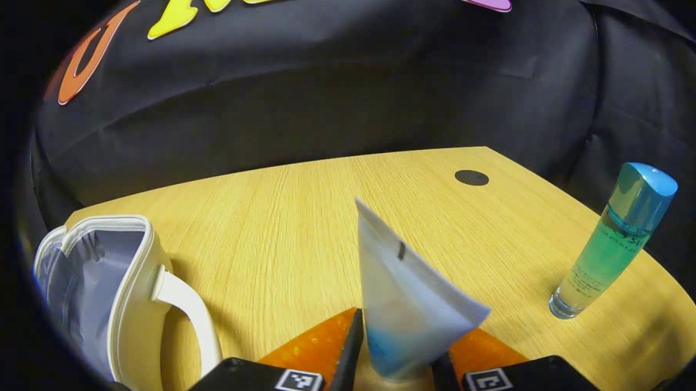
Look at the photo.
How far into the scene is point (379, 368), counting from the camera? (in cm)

10.7 cm

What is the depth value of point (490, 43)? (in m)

0.335 m

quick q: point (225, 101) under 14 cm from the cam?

No

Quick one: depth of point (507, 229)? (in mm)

224 mm

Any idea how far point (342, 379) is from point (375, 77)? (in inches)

16.6 in

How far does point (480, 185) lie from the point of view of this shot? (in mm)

317 mm

